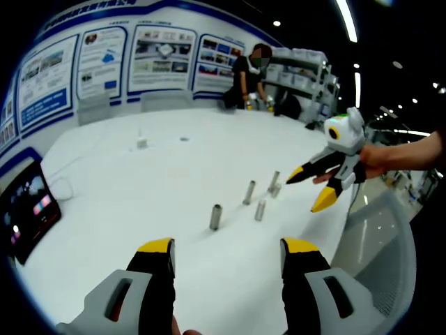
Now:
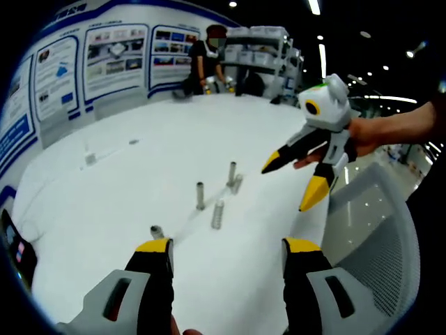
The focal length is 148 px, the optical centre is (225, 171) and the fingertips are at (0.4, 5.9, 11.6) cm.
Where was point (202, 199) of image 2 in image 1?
[251, 195]
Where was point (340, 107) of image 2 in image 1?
[355, 134]
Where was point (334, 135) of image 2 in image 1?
[347, 158]
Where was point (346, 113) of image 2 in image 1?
[360, 140]
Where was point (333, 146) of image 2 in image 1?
[345, 166]
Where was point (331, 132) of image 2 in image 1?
[345, 155]
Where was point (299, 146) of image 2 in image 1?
[319, 164]
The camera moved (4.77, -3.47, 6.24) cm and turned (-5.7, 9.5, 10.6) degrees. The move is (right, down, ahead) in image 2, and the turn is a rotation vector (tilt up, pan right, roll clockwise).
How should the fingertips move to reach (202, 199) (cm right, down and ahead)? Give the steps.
Same point in image 1: (251, 195)
Lens distortion: small
Without the rotation = (251, 195) rotated by (5.7, -9.5, -10.6) degrees = (229, 177)
Disparity in x = 229 − 202 = 27 px
Pixels from centre = 229 − 225 = 4 px
Depth = (focal length × move right − pixels from centre × move ahead) ÷ disparity = (148 × 4.77 − 4 × 6.24) ÷ 27 = (705.96 − 24.96) ÷ 27 = 681 ÷ 27 = 25.2 cm
Right of the camera ≈ -4.0 cm
Down from the camera ≈ 5.0 cm
From the fingertips = (right, down, depth) − fingertips = (-4.0, 5.0, 25.2) − (0.4, 5.9, 11.6) = (-4.4, -0.9, 13.6) cm
Would closing now pinch that exact spot? no
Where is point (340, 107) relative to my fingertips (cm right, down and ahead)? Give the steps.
Same point in image 1: (355, 134)
Lens distortion: too large to triangulate
Depth by eye ≈ 14.5 cm
Right of the camera ≈ 16.0 cm
Down from the camera ≈ -8.9 cm
From the fingertips = (right, down, depth) − fingertips = (16.0, -8.9, 14.5) − (0.4, 5.9, 11.6) = (15.6, -14.8, 2.9) cm
Would closing now pinch that exact spot? no
